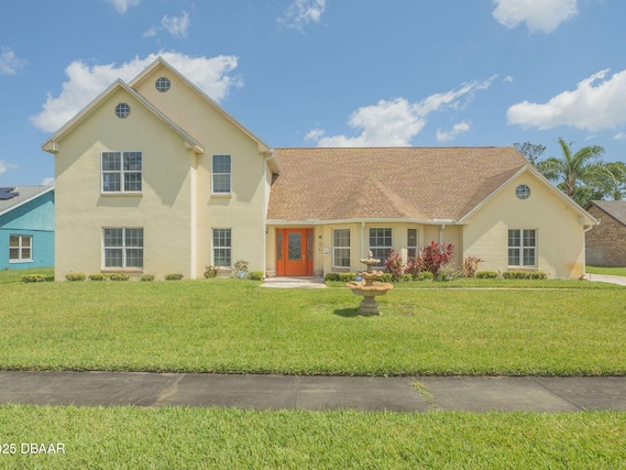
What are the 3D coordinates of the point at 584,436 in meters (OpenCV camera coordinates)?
(2.85, 2.11, 3.59)

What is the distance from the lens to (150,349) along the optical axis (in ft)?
21.2

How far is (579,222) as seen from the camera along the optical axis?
16.9 metres

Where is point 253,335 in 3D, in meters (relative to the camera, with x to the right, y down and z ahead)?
(-1.21, 2.05, 7.32)

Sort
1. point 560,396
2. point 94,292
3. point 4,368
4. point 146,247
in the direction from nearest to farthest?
point 560,396 → point 4,368 → point 94,292 → point 146,247

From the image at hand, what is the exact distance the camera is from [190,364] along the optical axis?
18.6 ft

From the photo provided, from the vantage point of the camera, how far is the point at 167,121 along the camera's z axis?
16.3m

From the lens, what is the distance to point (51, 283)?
15.6m

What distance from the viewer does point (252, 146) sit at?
685 inches

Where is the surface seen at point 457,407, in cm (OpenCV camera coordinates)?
(179, 215, 433)

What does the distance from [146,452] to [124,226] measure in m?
15.6

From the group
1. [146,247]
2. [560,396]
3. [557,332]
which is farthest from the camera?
[146,247]

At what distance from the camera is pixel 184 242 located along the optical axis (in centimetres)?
1682

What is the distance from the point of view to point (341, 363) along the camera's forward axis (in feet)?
18.3

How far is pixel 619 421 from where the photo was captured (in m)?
3.90

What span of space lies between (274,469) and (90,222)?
17395mm

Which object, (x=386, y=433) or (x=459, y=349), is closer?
(x=386, y=433)

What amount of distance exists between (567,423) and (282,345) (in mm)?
4383

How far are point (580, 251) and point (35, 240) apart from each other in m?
34.0

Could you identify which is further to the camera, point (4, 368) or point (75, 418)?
point (4, 368)

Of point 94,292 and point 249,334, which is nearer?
point 249,334

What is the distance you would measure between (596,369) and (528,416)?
2.30 m

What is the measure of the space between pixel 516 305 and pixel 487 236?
7.60 meters
